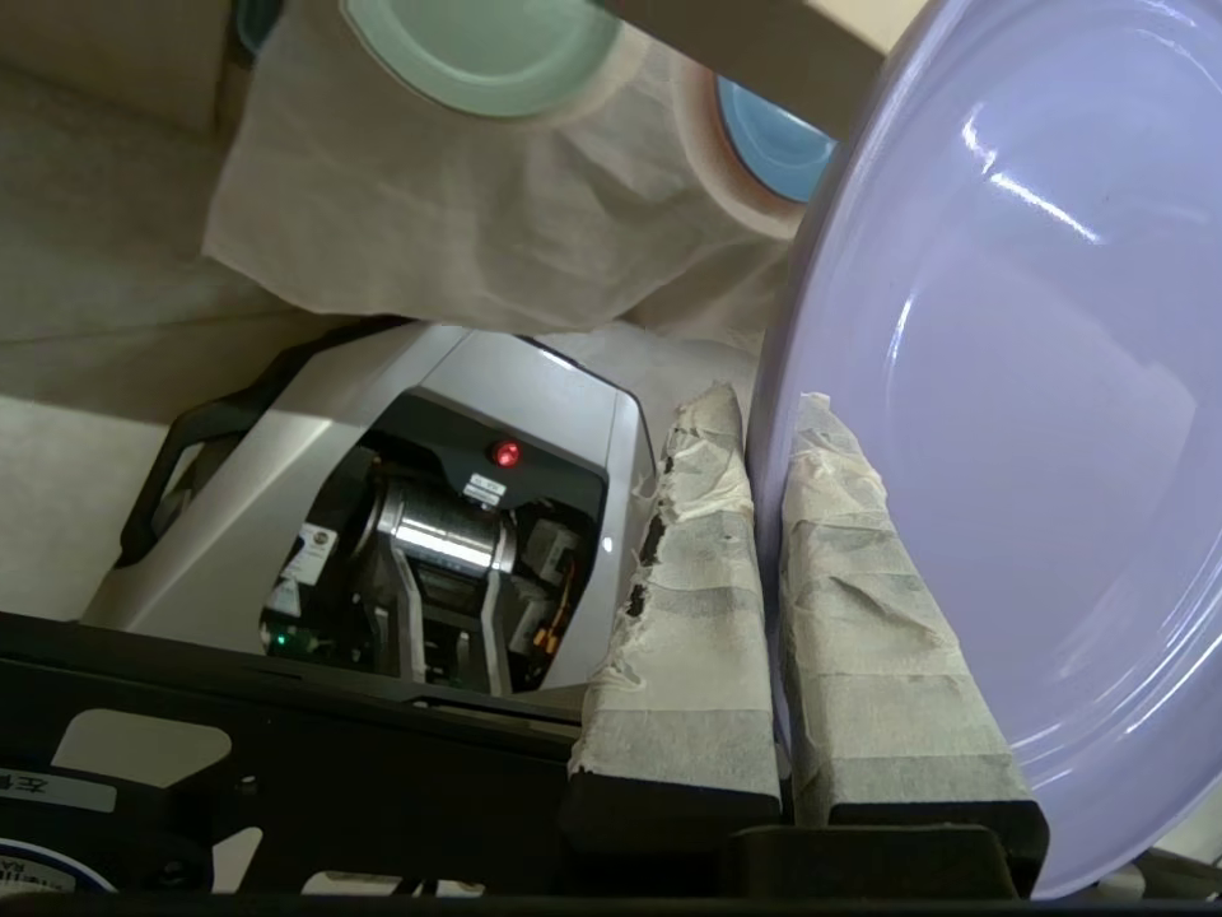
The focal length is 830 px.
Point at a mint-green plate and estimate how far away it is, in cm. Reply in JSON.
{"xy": [502, 59], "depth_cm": 55.6}
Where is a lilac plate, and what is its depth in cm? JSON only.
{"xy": [1124, 256], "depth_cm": 17.2}
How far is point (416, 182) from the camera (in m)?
0.627
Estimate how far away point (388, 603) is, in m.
0.834
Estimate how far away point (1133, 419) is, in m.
0.187
